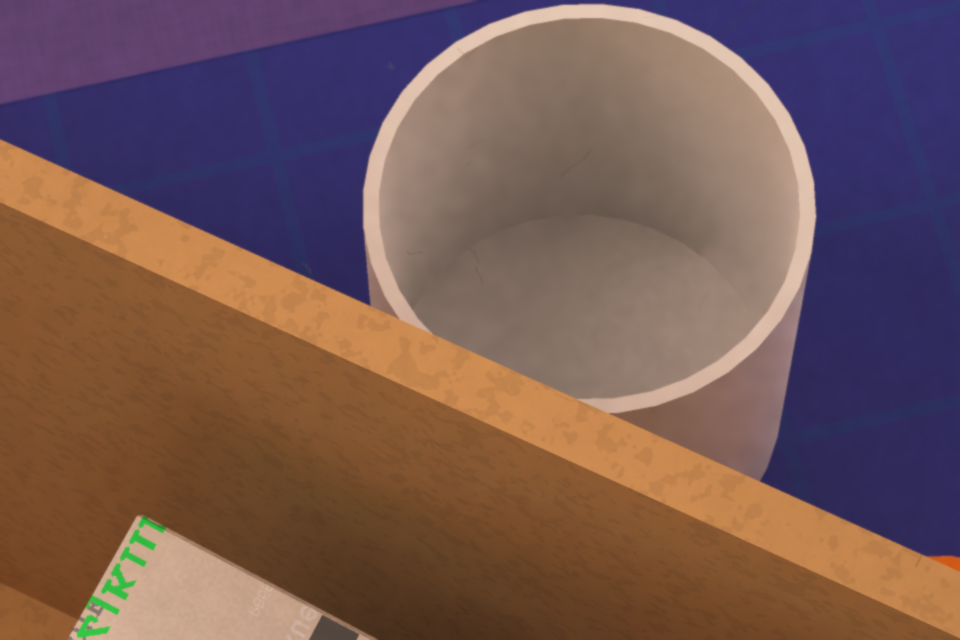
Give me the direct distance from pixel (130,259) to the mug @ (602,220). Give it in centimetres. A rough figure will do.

25

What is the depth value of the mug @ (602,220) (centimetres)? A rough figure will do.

79

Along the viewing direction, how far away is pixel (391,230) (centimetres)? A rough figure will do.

73

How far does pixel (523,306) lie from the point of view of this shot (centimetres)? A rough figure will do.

78

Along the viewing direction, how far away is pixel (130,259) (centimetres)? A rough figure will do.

55

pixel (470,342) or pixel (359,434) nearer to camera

pixel (359,434)

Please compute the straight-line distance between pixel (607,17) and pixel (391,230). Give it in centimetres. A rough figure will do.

6

